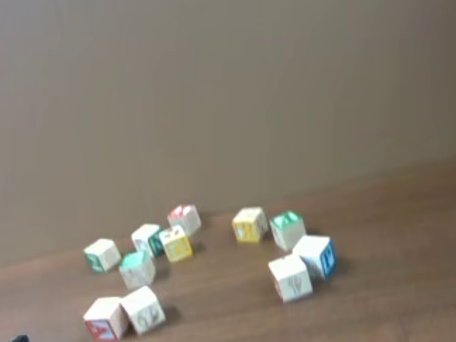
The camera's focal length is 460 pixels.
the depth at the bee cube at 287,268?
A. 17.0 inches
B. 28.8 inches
A.
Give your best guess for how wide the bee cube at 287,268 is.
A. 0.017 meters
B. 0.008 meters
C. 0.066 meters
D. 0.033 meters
D.
